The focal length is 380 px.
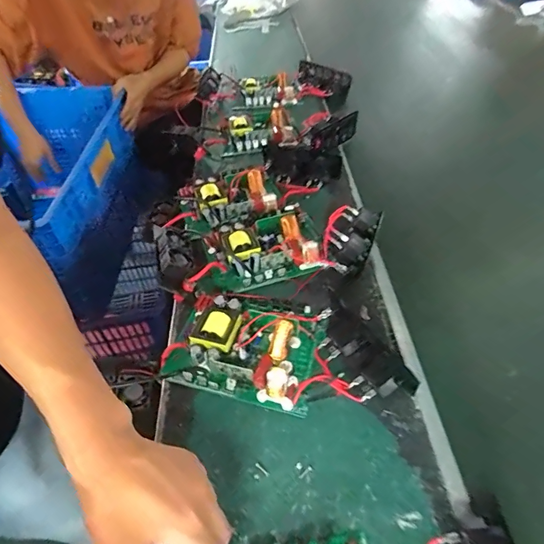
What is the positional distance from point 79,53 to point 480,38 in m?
1.855

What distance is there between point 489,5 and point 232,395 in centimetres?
213.2

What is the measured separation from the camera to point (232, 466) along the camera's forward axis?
37.2 cm

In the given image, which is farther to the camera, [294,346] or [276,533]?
[294,346]

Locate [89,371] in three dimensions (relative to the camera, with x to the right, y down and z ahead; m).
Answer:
(-0.146, 0.079, 0.308)

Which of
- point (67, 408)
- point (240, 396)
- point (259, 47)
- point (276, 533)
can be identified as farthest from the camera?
point (259, 47)

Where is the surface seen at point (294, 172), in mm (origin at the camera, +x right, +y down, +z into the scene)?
(42, -184, 712)

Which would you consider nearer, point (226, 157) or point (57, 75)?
point (226, 157)

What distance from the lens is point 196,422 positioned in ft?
1.326

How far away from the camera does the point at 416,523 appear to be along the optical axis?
33.0 cm

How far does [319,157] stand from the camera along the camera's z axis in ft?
2.282

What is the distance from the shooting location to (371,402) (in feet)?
1.311

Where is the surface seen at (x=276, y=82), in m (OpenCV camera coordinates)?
(0.011, -0.462, 0.937)

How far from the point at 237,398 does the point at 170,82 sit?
118.4 centimetres

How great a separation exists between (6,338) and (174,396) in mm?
187

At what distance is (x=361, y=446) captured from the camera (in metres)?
0.376

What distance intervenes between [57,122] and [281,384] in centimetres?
104.2

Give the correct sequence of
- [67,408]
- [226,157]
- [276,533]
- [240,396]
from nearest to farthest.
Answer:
1. [67,408]
2. [276,533]
3. [240,396]
4. [226,157]

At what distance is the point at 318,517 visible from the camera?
337 mm

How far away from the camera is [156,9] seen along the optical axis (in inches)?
42.53

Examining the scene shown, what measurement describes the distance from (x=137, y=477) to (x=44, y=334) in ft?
0.416

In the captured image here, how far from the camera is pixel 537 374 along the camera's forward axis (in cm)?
147.1

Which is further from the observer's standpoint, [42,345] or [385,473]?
[385,473]
